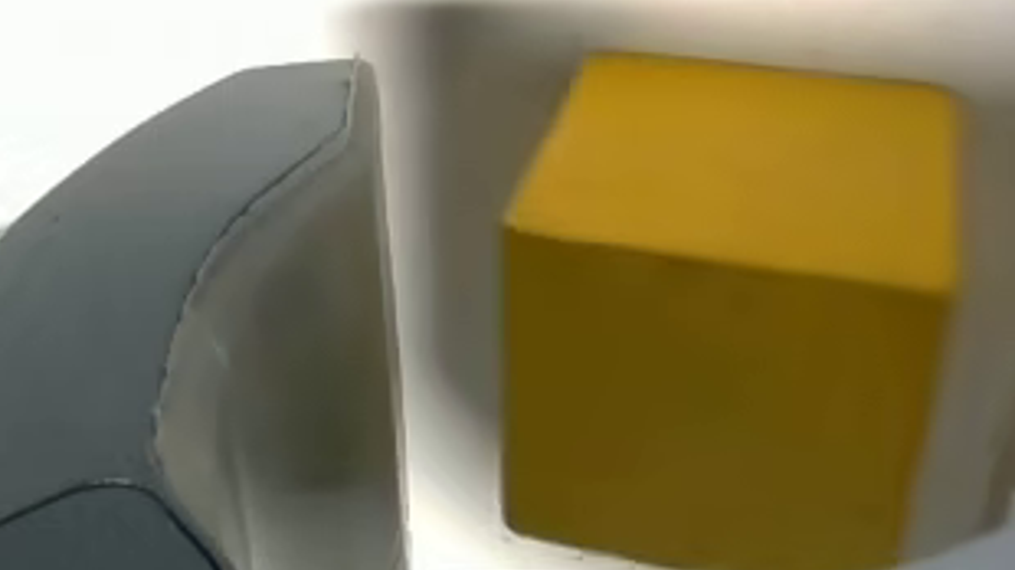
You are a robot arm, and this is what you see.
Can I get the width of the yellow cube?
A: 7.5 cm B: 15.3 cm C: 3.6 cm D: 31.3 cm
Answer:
C
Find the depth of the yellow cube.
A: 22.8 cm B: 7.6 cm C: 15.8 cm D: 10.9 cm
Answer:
D
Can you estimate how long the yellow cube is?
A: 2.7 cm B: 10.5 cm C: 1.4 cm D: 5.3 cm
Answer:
D
